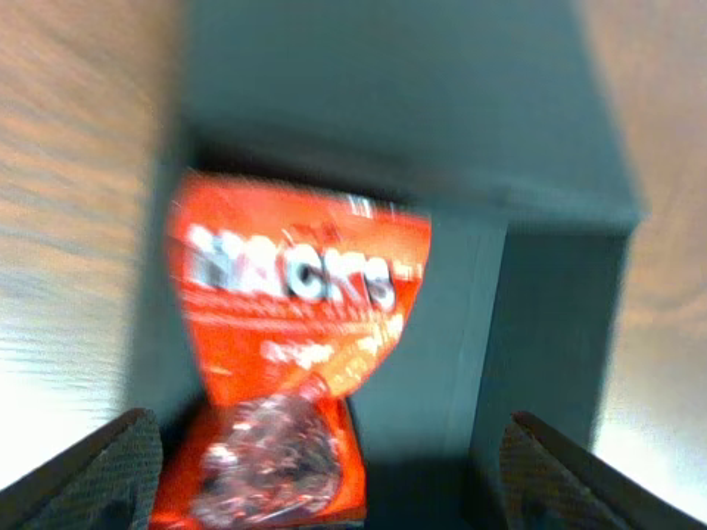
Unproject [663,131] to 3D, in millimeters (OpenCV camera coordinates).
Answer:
(214, -92, 342)

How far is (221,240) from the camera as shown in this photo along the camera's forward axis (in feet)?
0.55

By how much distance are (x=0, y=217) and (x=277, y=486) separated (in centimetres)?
15.1

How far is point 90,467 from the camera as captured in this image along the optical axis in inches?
2.70

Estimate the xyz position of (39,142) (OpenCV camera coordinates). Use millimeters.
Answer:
(-122, -48, 178)

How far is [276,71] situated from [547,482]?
0.20 meters

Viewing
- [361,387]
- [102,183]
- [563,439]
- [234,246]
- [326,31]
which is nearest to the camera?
[563,439]

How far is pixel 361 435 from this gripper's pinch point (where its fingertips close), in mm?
171

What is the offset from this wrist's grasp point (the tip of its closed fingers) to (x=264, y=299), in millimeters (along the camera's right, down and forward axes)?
(-27, -21, 81)

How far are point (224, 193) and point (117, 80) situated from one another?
2.98 inches

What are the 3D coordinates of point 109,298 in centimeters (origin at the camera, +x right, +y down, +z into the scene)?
(-10.3, 1.4, 19.5)

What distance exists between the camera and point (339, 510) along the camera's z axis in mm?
207

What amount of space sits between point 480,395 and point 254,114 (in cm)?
20.3

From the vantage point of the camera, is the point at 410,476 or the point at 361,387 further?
the point at 410,476

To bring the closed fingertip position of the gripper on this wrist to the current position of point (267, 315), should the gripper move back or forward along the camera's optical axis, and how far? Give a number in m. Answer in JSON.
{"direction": "forward", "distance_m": 0.082}

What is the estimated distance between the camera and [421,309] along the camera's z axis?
265mm

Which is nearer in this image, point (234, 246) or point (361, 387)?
point (234, 246)

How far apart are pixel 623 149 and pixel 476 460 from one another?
0.733 ft

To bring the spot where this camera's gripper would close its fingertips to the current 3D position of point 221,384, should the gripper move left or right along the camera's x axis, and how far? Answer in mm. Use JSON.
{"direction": "left", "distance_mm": 43}

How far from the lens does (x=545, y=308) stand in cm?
25.6

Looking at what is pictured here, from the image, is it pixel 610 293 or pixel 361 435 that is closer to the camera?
pixel 610 293

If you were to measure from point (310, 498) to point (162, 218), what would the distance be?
0.13m

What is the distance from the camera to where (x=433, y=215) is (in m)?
0.26

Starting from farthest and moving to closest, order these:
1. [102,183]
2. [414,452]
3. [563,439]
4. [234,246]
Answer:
[414,452] > [102,183] > [234,246] > [563,439]

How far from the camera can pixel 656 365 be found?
0.37 m

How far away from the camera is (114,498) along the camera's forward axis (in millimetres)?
77

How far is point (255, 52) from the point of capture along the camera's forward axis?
0.692ft
